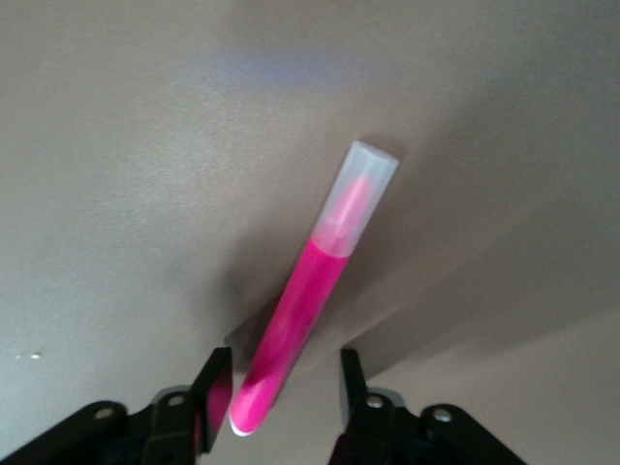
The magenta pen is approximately 15 millimeters in width.
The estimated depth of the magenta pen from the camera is 140 millimeters.
